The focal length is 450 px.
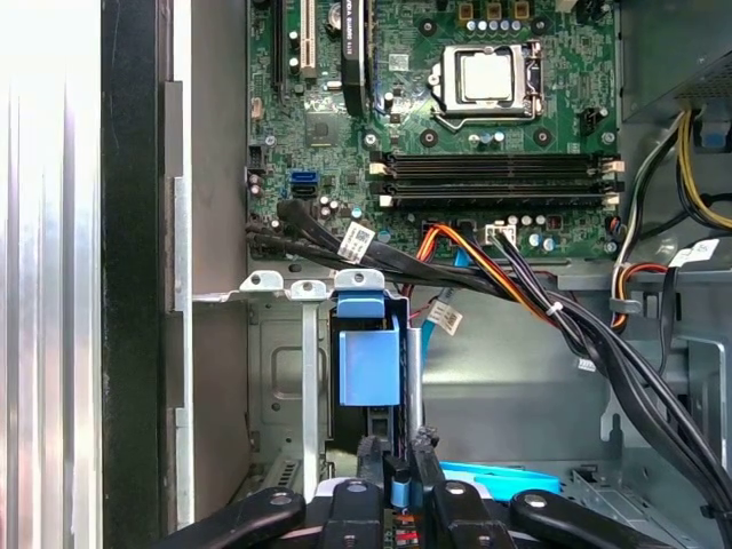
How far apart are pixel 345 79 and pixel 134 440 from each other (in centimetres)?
19.3

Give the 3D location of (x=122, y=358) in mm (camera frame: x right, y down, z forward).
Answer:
(-77, 25, 142)

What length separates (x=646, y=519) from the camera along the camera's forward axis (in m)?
0.25

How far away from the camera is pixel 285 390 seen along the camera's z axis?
31.2 centimetres

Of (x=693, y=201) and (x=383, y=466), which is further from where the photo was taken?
(x=693, y=201)

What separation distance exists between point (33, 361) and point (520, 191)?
354 millimetres

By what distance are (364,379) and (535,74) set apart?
24.9cm

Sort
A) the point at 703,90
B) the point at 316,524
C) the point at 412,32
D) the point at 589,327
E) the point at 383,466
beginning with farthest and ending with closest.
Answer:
the point at 412,32 → the point at 703,90 → the point at 589,327 → the point at 383,466 → the point at 316,524

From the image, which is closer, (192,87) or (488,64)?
(192,87)

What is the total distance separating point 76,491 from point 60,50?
0.31 meters

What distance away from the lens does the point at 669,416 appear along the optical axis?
22.9cm

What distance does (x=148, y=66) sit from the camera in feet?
0.47

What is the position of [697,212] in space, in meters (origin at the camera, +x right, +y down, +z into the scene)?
(0.199, -0.041, 0.269)

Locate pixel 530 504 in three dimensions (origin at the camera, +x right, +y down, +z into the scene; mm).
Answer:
(38, 52, 103)

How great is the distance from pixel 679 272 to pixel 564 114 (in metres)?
0.13

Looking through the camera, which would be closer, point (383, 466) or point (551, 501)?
point (551, 501)

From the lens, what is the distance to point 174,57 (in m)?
0.15

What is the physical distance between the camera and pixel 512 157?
0.29 m

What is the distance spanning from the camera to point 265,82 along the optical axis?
30.1 cm

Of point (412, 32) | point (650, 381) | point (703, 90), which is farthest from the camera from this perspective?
point (412, 32)

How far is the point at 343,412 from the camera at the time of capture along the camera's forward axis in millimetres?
166

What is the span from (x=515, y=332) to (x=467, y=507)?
0.23 meters

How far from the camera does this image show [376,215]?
29.8 cm
